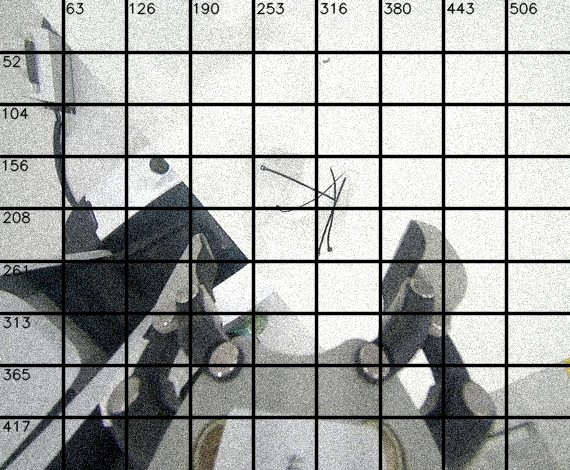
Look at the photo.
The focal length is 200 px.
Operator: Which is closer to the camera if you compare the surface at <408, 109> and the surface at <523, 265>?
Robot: The surface at <408, 109>
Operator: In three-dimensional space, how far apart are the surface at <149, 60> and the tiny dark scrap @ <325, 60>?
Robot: 18.7 cm
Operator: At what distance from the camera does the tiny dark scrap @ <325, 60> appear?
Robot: 20.9 cm
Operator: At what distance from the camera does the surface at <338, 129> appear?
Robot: 22.5 cm
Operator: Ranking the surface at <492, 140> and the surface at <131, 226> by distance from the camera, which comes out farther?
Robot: The surface at <131, 226>
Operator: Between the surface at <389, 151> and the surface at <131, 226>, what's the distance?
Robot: 71.0 cm
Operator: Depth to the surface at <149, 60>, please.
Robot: 21.1 cm
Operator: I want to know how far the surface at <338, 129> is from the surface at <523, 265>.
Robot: 29.3 cm
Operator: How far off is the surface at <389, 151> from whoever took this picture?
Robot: 22.9 cm
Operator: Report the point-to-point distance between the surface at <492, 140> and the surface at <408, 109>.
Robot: 10.3 cm
